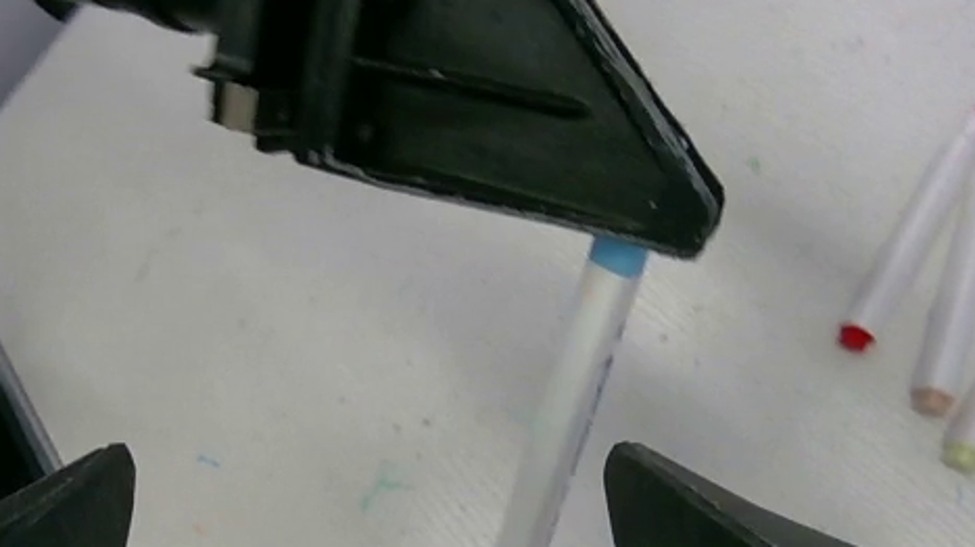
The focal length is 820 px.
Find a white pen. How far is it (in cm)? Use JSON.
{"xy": [612, 276], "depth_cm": 17.3}
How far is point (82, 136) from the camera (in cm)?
60.9
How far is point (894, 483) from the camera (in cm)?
29.7
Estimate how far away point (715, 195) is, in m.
0.161
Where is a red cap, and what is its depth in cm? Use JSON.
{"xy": [852, 339], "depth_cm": 31.3}
